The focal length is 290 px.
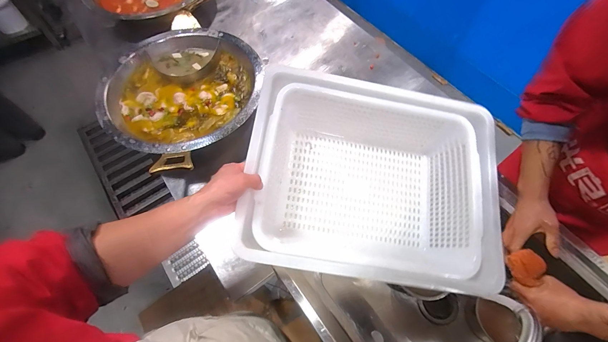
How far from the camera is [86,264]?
359 mm

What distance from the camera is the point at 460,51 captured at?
2021 mm

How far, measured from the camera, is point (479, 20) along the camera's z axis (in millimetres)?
1832

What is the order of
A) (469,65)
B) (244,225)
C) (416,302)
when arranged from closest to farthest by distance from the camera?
(244,225) → (416,302) → (469,65)

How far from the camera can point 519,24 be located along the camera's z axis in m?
1.738

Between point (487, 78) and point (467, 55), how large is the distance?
214 mm

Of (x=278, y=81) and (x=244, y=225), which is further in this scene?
(x=278, y=81)

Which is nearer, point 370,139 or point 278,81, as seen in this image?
point 278,81

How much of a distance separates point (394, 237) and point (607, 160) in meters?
0.468

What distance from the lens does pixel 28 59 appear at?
1.987 meters

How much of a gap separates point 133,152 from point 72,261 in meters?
1.502

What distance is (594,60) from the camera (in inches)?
19.48

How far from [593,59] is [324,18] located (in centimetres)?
79.2

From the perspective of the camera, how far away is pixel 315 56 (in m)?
0.931

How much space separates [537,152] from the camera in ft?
1.980

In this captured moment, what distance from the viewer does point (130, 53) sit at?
32.41 inches

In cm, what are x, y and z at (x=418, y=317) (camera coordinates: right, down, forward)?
(32.7, 41.8, 81.8)

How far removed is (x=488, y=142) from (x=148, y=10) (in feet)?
3.703

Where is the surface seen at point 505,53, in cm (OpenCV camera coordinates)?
(131.2, -76.7, 186.6)

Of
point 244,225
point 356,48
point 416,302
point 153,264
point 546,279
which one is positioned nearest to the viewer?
point 153,264

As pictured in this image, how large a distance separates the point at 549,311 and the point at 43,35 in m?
2.947

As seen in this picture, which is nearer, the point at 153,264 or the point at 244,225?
the point at 153,264

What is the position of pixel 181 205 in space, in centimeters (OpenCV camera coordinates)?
(-18.5, 5.2, 43.3)
